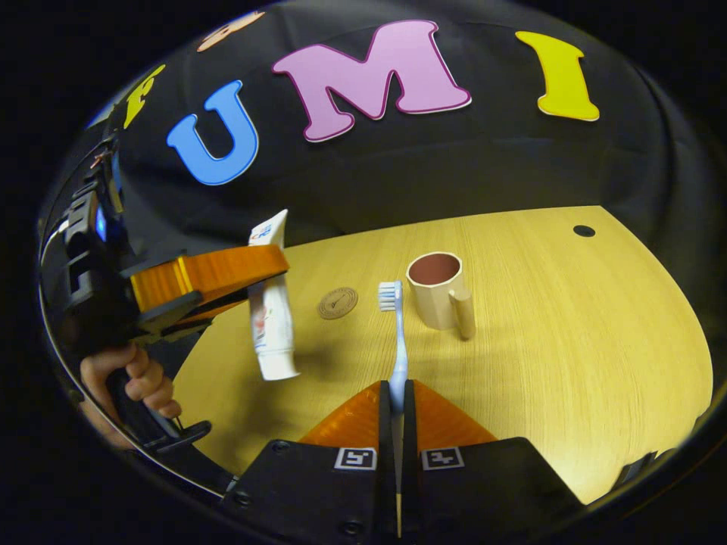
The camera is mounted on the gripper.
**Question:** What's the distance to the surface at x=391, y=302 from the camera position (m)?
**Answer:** roughly 0.157 m

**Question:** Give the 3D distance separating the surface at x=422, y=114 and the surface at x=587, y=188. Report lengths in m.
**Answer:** roughly 0.473 m

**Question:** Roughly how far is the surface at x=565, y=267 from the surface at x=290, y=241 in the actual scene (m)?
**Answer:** roughly 0.762 m

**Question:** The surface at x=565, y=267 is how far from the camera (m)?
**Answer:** roughly 0.326 m

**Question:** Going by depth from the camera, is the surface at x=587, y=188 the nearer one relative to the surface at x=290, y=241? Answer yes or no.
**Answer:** yes

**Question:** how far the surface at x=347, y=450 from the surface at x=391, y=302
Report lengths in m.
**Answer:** roughly 0.108 m

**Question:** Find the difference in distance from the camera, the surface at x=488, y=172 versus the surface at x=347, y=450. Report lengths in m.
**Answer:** roughly 0.395 m

